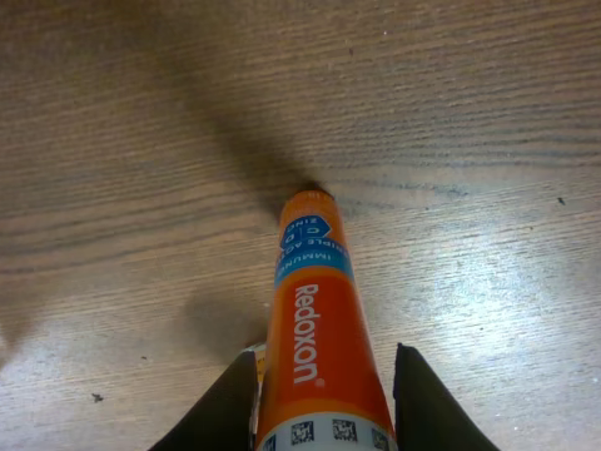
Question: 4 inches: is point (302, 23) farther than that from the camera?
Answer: Yes.

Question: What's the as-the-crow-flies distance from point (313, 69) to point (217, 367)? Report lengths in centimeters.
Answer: 16.1 centimeters.

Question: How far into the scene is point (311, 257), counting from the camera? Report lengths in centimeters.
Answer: 12.0 centimeters.

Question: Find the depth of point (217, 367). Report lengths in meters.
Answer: 0.224 meters.

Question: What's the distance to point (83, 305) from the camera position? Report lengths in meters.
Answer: 0.207 meters.

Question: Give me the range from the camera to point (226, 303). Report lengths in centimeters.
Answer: 20.7 centimeters.

